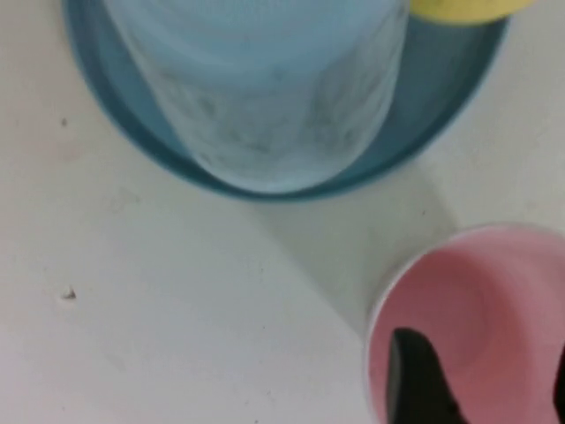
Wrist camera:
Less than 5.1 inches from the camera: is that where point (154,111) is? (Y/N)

N

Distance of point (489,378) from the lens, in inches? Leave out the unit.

9

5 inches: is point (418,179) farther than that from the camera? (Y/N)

Y

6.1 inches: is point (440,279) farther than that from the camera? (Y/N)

Y

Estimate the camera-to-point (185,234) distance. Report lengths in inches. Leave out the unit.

10

